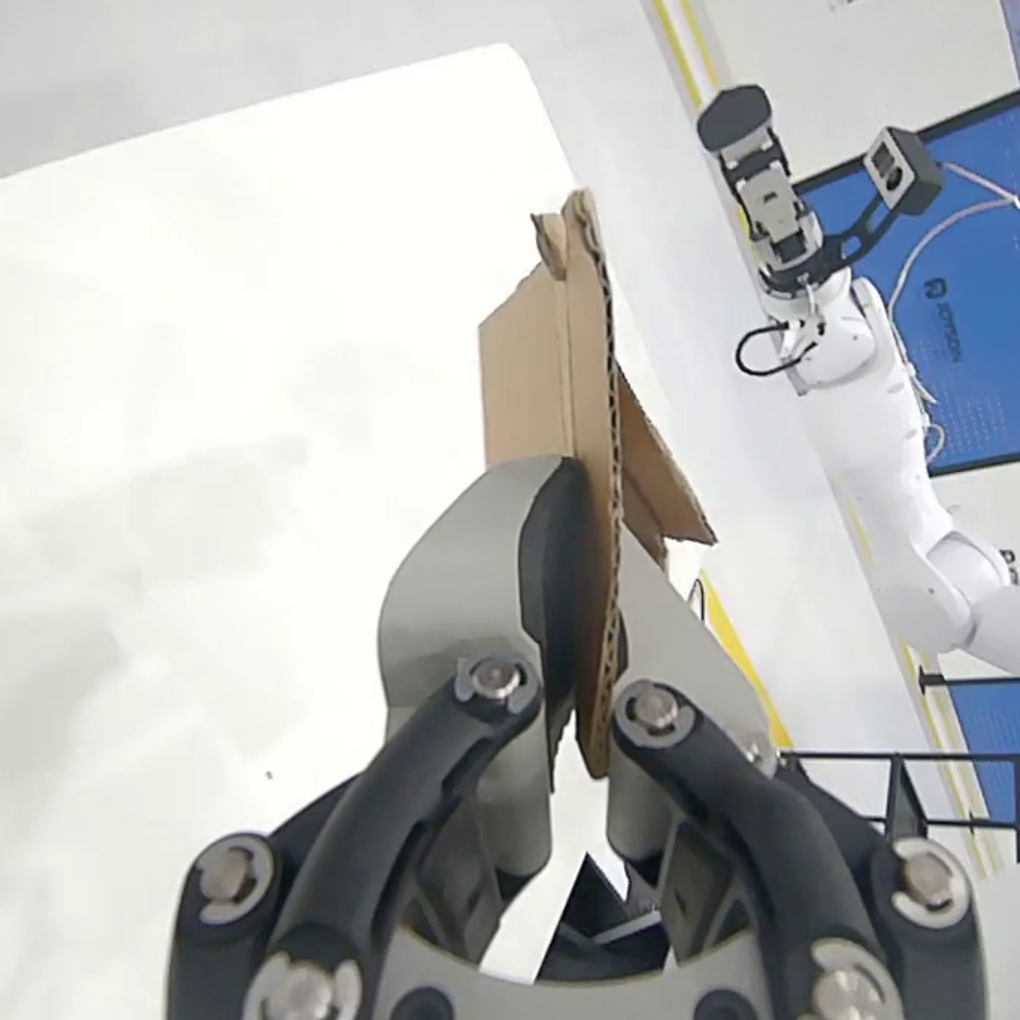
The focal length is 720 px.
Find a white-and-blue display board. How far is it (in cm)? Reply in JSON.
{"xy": [980, 318], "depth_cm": 296.1}
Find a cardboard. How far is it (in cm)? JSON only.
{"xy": [556, 395], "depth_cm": 13.8}
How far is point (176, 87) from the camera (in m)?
1.04
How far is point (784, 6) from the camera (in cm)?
259.7
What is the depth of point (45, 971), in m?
0.28
